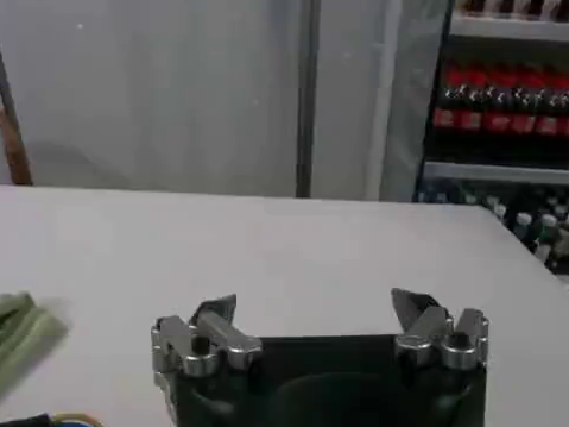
Between point 152,385 and point 187,31, the greater distance from the camera belongs to point 187,31.
Along the camera's viewing axis, point 109,57 is 5.2 feet out.
In this image, the depth of point 210,270 is roughly 1.5 feet.
Point 172,159 sits 5.7 feet from the camera.
